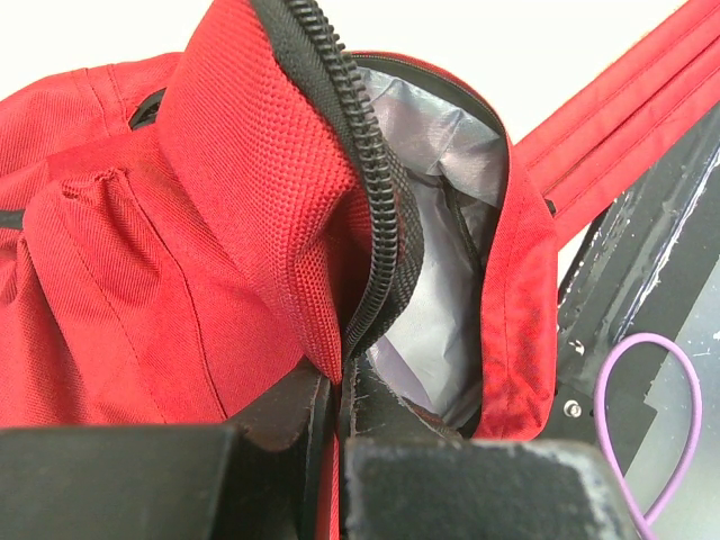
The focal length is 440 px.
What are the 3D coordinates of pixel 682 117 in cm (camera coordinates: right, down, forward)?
(24.8, -12.3, 34.2)

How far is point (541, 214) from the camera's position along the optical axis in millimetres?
294

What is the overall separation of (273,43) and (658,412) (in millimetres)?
415

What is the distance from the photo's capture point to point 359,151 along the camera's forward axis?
0.09 meters

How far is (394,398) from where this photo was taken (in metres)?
0.09

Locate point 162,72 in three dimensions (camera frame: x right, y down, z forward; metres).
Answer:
(-0.120, -0.118, 0.255)

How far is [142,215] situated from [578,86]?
319 millimetres

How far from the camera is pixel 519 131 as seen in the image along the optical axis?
0.33m

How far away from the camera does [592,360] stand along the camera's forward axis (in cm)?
35.0

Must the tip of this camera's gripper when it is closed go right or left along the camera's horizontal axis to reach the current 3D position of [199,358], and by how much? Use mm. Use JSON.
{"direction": "left", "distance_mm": 71}

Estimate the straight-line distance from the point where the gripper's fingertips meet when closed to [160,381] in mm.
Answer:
117

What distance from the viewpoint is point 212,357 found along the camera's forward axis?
8.08 inches

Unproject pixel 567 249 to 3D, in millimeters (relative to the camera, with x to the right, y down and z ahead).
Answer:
(158, -19, 344)

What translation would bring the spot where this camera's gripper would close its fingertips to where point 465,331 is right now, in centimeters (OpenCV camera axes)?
(7.8, 1.7, 16.6)

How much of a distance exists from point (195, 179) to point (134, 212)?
0.311 feet

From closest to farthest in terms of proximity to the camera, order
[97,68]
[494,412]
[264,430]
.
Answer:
[264,430] < [97,68] < [494,412]

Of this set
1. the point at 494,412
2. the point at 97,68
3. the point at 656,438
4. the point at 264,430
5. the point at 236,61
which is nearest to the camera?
the point at 264,430

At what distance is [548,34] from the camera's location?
32.6 cm

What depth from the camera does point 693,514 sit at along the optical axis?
15.00 inches

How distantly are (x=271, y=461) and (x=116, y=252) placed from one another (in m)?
0.20

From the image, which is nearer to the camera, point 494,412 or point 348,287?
point 348,287

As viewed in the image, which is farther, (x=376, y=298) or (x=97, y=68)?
(x=97, y=68)

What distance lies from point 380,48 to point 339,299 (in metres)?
0.25

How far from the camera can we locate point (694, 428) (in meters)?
0.37

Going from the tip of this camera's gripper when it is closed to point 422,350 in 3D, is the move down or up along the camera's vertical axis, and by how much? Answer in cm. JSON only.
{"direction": "down", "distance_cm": 3.0}

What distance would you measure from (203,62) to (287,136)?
0.124 feet
